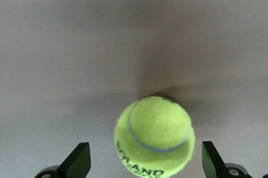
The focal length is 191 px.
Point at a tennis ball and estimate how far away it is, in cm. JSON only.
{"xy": [154, 137], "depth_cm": 14.0}
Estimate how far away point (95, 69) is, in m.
0.171
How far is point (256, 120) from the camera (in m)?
0.179
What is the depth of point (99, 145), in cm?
22.3
